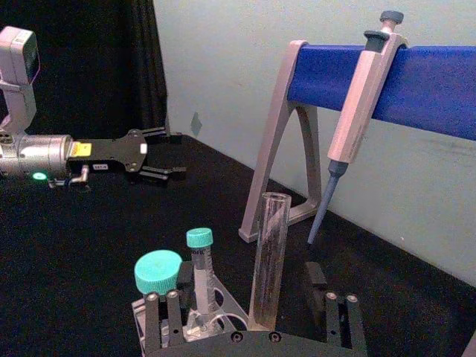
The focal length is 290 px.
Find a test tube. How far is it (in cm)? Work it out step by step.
Location: (277, 204)
Edge pixels: (255, 260), (283, 263)
Size in pixels = √((283 - 255)² + (263 - 260)²) = 28 px
Actual size ≈ 1.7 cm
Distance = focal length · actual size / size in pixels = 290 · 1.7 / 28 = 17.6 cm
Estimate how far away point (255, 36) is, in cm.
57.3
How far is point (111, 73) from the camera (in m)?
0.93
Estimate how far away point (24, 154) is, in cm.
35.1
